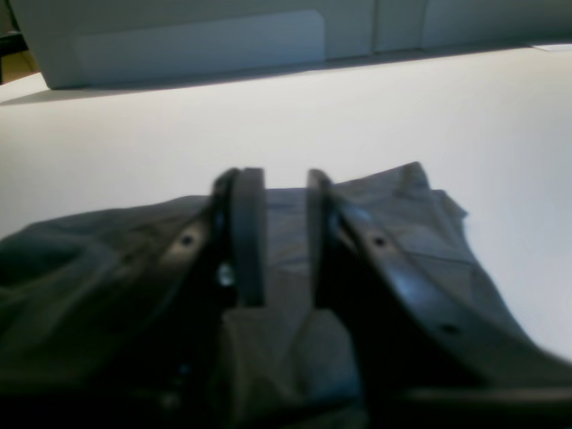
Question: Distance of the surface at (335,63) from the lens, in cm?
Answer: 68.6 centimetres

Question: Tell me if the surface at (294,37) is nearer to the camera than 100 centimetres. Write 1 for yes and 0 for no.
Answer: 1

Question: Tell me the distance between the surface at (342,58) and the surface at (179,136). Measure in cm.
Answer: 42.5 centimetres

Question: How far away from the viewer does the surface at (179,136) sit, in cm?
Answer: 46.2 centimetres

Question: distance from camera to the surface at (82,34), in cm?
Answer: 67.6 centimetres

